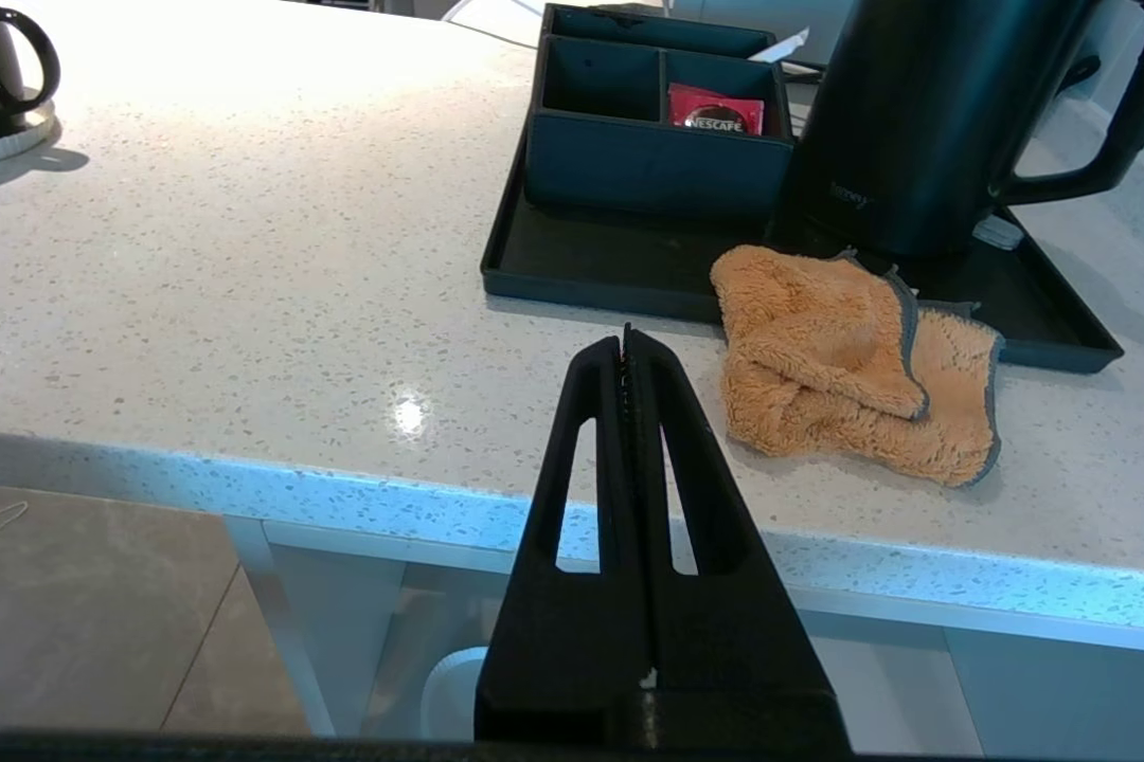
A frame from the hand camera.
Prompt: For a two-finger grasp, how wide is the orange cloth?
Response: 11.6 centimeters.

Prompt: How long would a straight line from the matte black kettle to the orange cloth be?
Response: 18.7 centimeters.

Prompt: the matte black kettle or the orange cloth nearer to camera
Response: The orange cloth.

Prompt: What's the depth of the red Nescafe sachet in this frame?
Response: 44.0 centimeters.

